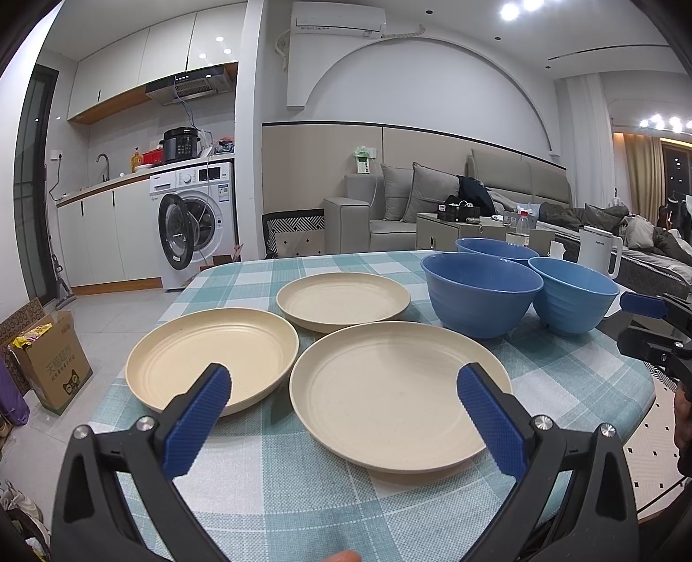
How far is pixel x=391, y=482 to the table at x=267, y=478? Roughly is fine. (Use 'unknown' if it's out of view.)
Answer: 9 cm
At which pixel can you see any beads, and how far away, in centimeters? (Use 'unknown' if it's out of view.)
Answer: unknown
Does pixel x=494, y=393 or pixel x=481, y=82 sit farther from the camera?
Answer: pixel x=481, y=82
Where in the image do you see a sofa, and how far from the camera (in centimeters)? (Use 'unknown' if it's out of view.)
Answer: x=395, y=237, 164 cm
